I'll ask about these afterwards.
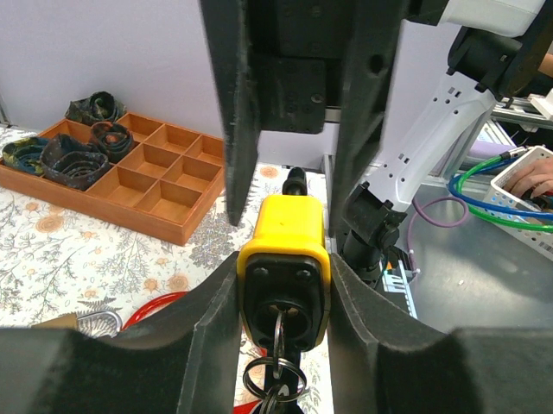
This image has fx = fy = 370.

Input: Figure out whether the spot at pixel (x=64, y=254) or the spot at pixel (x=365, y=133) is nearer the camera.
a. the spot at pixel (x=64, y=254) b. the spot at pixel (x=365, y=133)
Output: b
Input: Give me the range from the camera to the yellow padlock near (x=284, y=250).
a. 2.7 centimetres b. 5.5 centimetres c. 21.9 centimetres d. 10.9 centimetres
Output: d
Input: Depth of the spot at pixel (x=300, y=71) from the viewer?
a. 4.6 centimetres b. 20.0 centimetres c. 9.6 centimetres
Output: b
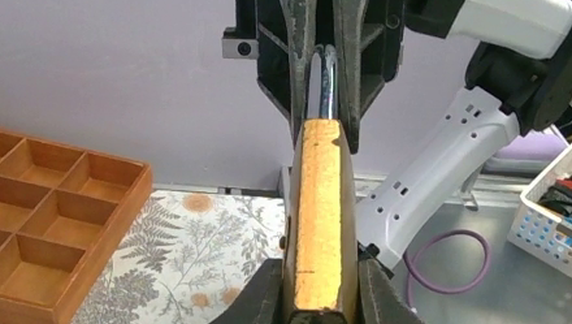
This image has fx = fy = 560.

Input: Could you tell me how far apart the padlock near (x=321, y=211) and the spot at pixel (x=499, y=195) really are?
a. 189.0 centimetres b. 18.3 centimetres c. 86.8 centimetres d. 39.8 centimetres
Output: c
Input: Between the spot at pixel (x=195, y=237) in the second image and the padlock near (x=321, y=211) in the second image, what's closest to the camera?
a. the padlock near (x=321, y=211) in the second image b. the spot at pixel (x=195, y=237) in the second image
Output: a
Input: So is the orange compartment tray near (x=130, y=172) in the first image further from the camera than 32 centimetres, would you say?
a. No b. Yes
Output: b
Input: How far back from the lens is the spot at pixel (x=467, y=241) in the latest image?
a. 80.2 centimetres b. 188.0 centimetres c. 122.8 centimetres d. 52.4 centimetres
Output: a
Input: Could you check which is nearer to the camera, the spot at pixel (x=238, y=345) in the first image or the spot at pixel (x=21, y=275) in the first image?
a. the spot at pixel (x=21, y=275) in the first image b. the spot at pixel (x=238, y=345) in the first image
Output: b
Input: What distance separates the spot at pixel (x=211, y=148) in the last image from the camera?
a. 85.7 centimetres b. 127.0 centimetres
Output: a
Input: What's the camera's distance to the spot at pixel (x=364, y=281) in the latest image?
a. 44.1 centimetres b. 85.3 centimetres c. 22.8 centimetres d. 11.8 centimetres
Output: d
